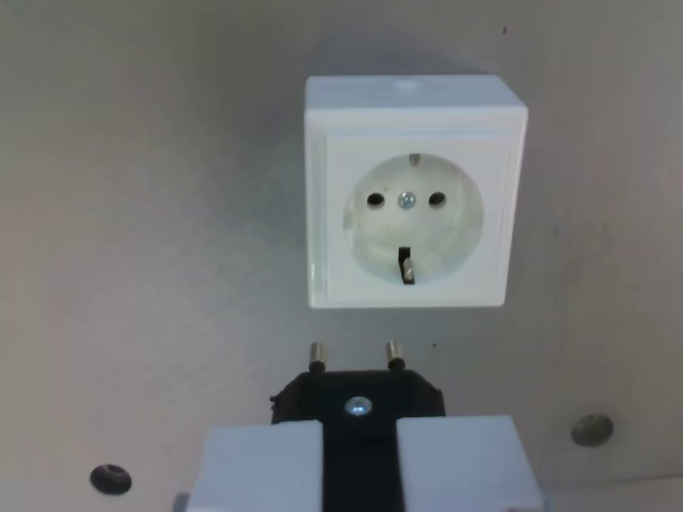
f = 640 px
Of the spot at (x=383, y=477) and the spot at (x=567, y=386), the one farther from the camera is the spot at (x=567, y=386).
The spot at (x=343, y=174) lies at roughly eighteen centimetres from the camera.
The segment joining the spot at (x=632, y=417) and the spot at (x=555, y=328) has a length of six centimetres.
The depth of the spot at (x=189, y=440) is twenty-eight centimetres.
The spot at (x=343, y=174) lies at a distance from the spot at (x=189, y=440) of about sixteen centimetres.
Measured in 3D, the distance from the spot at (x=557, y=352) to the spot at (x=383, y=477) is eighteen centimetres.
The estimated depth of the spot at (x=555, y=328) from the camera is twenty-six centimetres.
